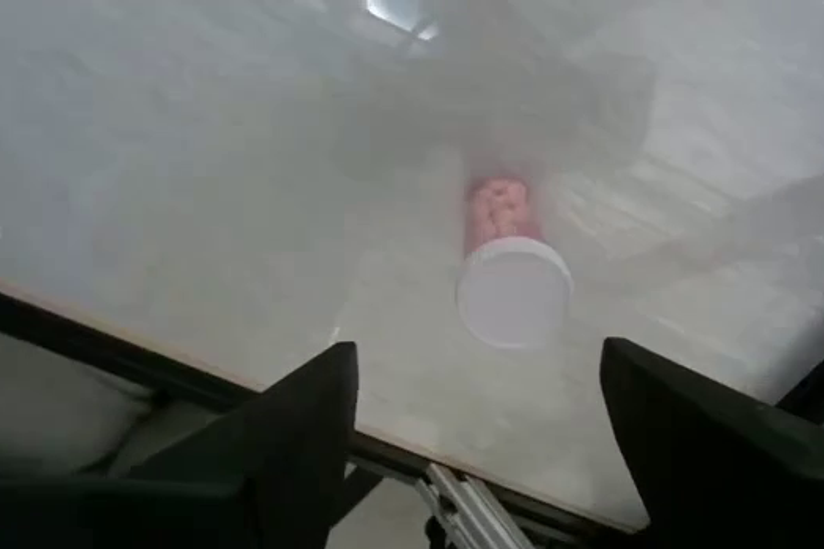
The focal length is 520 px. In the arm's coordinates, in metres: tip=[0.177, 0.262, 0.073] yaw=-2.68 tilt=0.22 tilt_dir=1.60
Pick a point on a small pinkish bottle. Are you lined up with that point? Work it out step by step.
Small pinkish bottle: at (503, 254)
Going straight down, the gripper lands at: (492, 324)
Error right in the image ≈ 0.001 m
Error up in the image ≈ 0.017 m
Image right, in the arm's axes = (cos(yaw), sin(yaw)) = (cos(-2.68), sin(-2.68)) = (-0.895, -0.445)
Image up, in the arm's axes = (-sin(yaw), cos(yaw)) = (0.445, -0.895)
Move = error right × image right + error up × image up = 0.001 × (-0.895, -0.445) + 0.017 × (0.445, -0.895) = (0.007, -0.016) m
Goal = tip + move = (0.177, 0.262) + (0.007, -0.016) = (0.184, 0.246) m
Distance to move = √(0.007² + (-0.016)²) = 0.017 m
Lined up (within 0.02 m)? 0.017 < 0.02, so yes
